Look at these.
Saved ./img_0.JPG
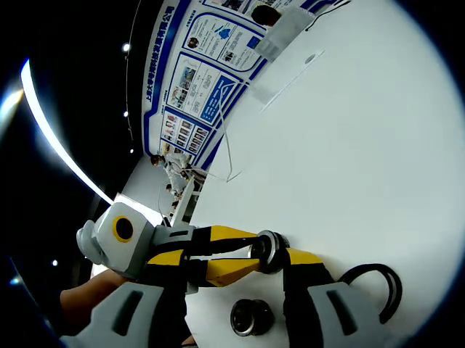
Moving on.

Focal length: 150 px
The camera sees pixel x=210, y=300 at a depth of 19 centimetres.
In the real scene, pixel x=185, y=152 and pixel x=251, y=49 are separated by 287 centimetres, point to point.
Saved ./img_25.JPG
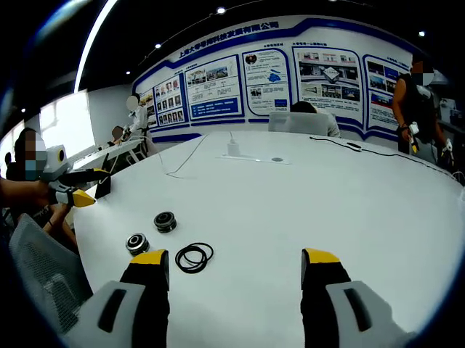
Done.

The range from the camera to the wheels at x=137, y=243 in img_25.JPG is 19 centimetres.
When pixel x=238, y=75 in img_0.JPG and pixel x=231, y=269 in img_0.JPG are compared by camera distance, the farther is pixel x=238, y=75 in img_0.JPG.
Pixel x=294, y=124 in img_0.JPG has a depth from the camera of 22 centimetres.
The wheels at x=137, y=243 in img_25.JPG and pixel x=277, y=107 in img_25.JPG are 222 centimetres apart.
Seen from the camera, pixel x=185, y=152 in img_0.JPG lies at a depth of 368 centimetres.
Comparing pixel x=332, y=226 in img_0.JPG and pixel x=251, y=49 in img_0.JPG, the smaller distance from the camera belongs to pixel x=332, y=226 in img_0.JPG.
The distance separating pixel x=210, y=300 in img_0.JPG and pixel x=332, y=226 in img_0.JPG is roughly 22 centimetres.
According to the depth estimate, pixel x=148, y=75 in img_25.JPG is 273 centimetres from the camera.
